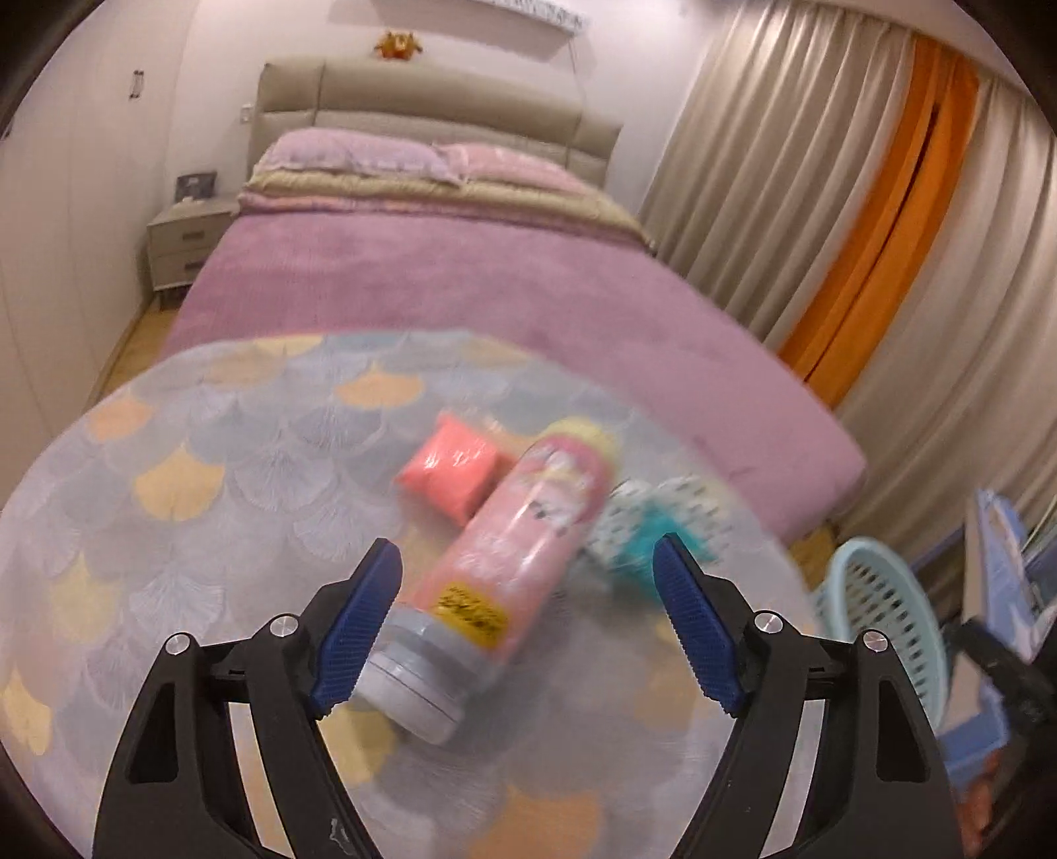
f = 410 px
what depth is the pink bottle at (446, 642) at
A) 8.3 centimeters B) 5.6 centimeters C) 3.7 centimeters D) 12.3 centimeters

D

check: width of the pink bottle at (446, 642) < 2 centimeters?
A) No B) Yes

A

